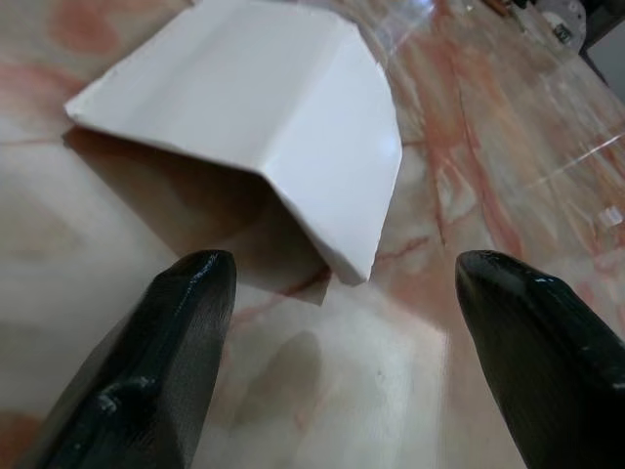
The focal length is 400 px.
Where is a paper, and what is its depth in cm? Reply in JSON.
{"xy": [265, 108], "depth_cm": 11.7}
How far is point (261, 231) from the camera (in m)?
0.13
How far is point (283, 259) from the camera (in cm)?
13.0
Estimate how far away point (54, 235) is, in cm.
9.6
